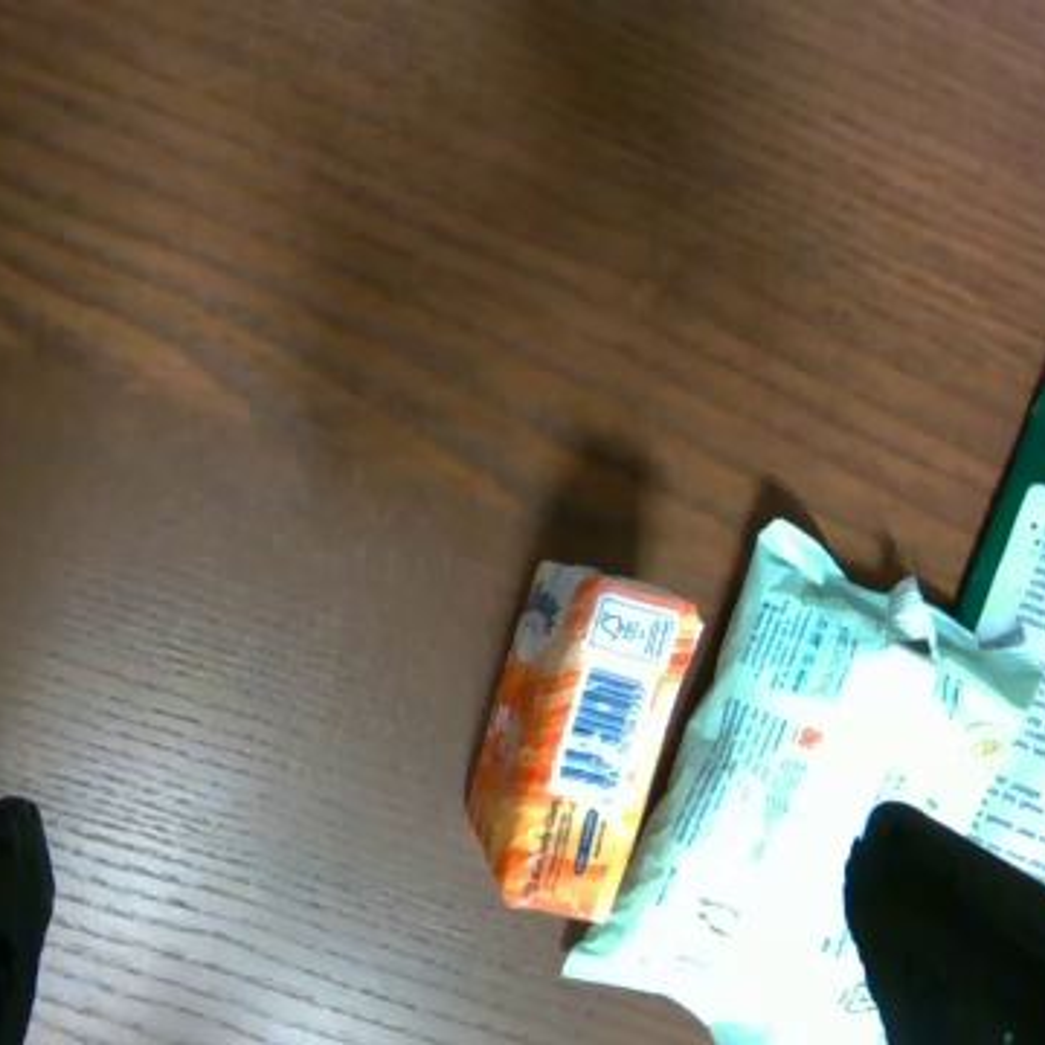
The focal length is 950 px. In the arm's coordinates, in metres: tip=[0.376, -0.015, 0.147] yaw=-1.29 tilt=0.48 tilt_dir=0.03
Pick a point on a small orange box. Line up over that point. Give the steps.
Small orange box: pixel (605, 637)
Going straight down, the gripper lands at: (363, 650)
Gap right in the image ≈ 0.050 m
Gap up in the image ≈ 0.010 m
Image right, in the arm's axes = (cos(yaw), sin(yaw)) = (cos(-1.29), sin(-1.29)) = (0.277, -0.961)
Image up, in the arm's axes = (-sin(yaw), cos(yaw)) = (0.961, 0.277)
Move = gap right * image right + gap up * image up = 0.050 * (0.277, -0.961) + 0.010 * (0.961, 0.277) = (0.023, -0.045) m
Target = tip + move = (0.376, -0.015) + (0.023, -0.045) = (0.399, -0.060) m
Length of the move = sqrt(0.023^2 + (-0.045)^2) = 0.051 m
Already lined up (within 0.02 m)? 0.051 >= 0.02, so no
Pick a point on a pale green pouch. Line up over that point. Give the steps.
Pale green pouch: pixel (857, 715)
Going straight down, the gripper lands at: (363, 650)
Gap right in the image ≈ 0.122 m
Gap up in the image ≈ -0.013 m
Image right, in the arm's axes = (cos(yaw), sin(yaw)) = (cos(-1.29), sin(-1.29)) = (0.277, -0.961)
Image up, in the arm's axes = (-sin(yaw), cos(yaw)) = (0.961, 0.277)
Move = gap right * image right + gap up * image up = 0.122 * (0.277, -0.961) + (-0.013) * (0.961, 0.277) = (0.021, -0.121) m
Target = tip + move = (0.376, -0.015) + (0.021, -0.121) = (0.397, -0.136) m
Length of the move = sqrt(0.021^2 + (-0.121)^2) = 0.123 m
Already lined up (within 0.02 m)? 0.123 >= 0.02, so no
